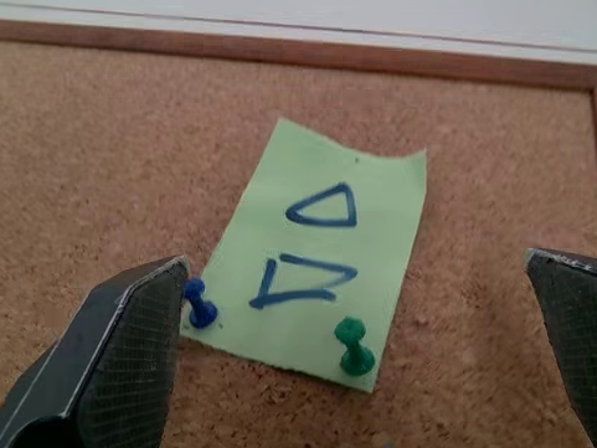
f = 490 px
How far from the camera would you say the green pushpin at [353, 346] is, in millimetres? 110 millimetres, roughly.
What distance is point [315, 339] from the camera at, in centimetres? Point [315, 339] sits about 11.6 centimetres away.
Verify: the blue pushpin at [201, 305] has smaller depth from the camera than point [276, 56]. yes
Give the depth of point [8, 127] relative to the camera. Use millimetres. 193 millimetres.
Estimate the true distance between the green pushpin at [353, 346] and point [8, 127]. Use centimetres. About 16.5 centimetres apart.
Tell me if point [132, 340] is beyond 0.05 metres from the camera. yes
